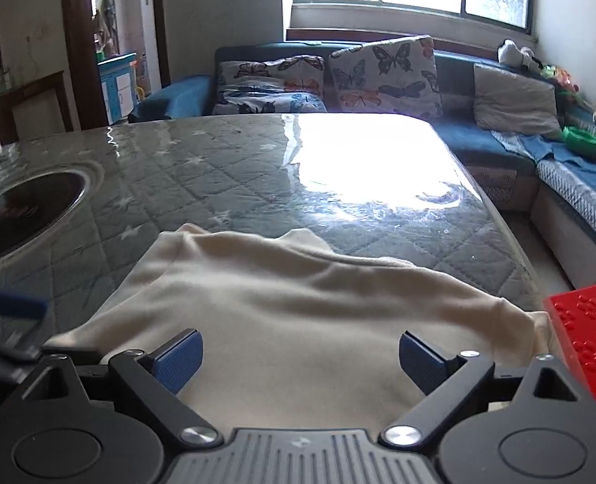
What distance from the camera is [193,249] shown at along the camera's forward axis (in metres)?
0.24

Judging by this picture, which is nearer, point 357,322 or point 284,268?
point 357,322

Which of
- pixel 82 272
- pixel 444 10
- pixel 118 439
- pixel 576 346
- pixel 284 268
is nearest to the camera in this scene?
pixel 118 439

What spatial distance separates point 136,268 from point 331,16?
2685 millimetres

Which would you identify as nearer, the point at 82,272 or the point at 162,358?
the point at 162,358

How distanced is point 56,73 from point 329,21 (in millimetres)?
2133

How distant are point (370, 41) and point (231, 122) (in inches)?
81.02

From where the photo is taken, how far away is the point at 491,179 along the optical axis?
1.41 meters

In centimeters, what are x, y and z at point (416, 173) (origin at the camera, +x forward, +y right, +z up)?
(38.2, 13.8, 8.0)

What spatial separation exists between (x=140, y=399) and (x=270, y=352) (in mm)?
105

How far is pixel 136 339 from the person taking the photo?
0.17 metres

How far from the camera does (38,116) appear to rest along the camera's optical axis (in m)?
2.04

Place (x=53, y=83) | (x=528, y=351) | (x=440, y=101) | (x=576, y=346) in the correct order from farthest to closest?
(x=53, y=83) → (x=440, y=101) → (x=576, y=346) → (x=528, y=351)

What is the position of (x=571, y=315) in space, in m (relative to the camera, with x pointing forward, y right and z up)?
(0.429, 0.450, -0.119)

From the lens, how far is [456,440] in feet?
0.17

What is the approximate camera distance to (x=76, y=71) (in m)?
2.00

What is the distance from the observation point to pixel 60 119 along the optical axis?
83.67 inches

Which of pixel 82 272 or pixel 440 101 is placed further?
pixel 440 101

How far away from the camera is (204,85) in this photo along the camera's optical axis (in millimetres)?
1707

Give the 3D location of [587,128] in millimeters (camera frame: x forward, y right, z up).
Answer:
(1440, 1725, 691)

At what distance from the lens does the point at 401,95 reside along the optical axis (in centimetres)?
172.8

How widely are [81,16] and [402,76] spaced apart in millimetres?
2316

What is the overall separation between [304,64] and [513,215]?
4.524ft
